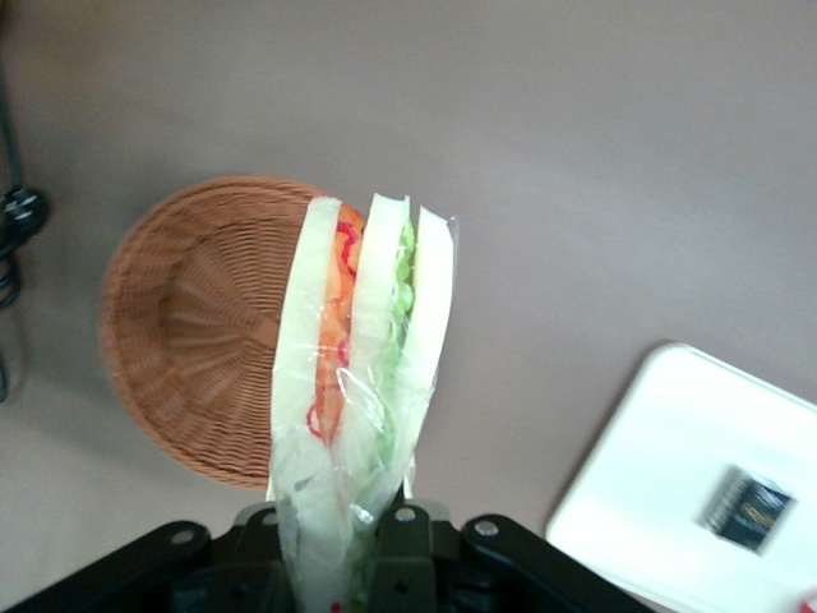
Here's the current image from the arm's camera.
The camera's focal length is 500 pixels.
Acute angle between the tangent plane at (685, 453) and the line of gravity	90°
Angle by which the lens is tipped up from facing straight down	11°
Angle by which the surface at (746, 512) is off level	9°
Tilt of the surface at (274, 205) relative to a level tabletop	62°
